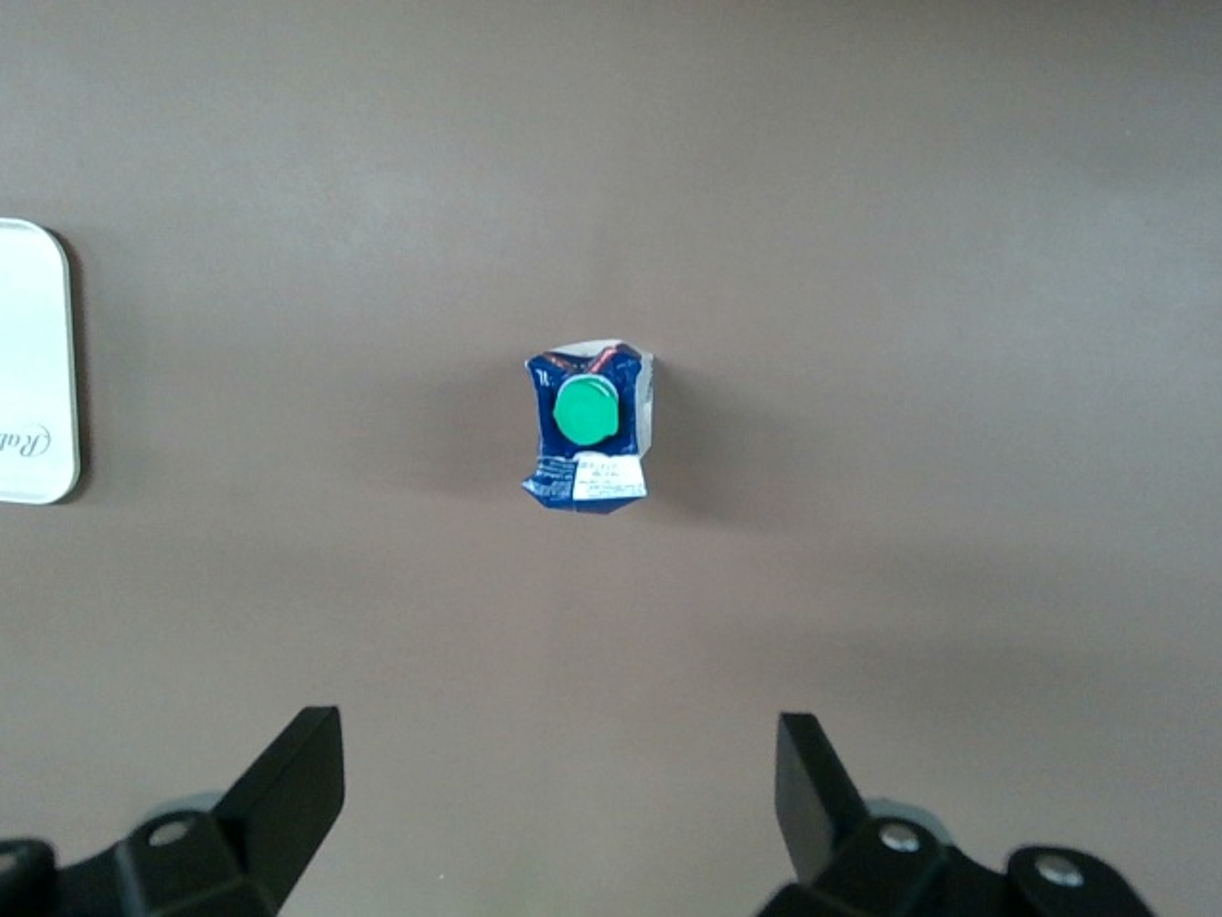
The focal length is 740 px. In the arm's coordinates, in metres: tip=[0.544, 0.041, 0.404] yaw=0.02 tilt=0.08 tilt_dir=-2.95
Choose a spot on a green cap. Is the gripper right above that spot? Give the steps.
Green cap: at (587, 400)
Spot straight below the gripper: (636, 470)
Gap right in the picture ≈ -0.015 m
Gap up in the picture ≈ 0.063 m
Picture right, in the arm's axes = (cos(yaw), sin(yaw)) = (cos(0.02), sin(0.02)) = (1.000, 0.020)
Picture up, in the arm's axes = (-sin(yaw), cos(yaw)) = (-0.020, 1.000)
Move = gap right × picture right + gap up × picture up = -0.015 × (1.000, 0.020) + 0.063 × (-0.020, 1.000) = (-0.016, 0.063) m
Goal = tip + move = (0.544, 0.041) + (-0.016, 0.063) = (0.528, 0.104) m
Distance to move = √((-0.016)² + 0.063²) = 0.065 m
Lined up (within 0.02 m)? 0.065 ≥ 0.02, so no
